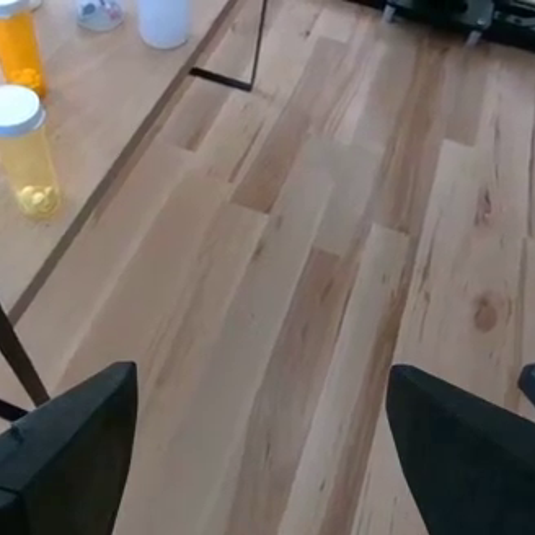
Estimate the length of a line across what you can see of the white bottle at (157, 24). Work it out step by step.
Actual span ~ 3.2 cm
Edges: (139, 24), (188, 24)
Span in the image = 188 - 139 = 49 px
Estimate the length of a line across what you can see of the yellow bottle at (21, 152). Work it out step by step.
Actual span ~ 2.3 cm
Edges: (2, 162), (47, 140)
Span in the image = sqrt((47 - 2)**2 + (162 - 140)**2) = 50 px
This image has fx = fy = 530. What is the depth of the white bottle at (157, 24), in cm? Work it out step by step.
Distance from the camera = focal length * actual span / span in the image = 530 * 3.2 / 49 = 34.6 cm
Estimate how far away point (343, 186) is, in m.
0.49
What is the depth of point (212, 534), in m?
0.33
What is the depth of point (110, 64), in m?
0.33
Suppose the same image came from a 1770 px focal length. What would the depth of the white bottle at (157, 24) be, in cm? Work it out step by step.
Distance from the camera = focal length * actual span / span in the image = 1770 * 3.2 / 49 = 115.6 cm
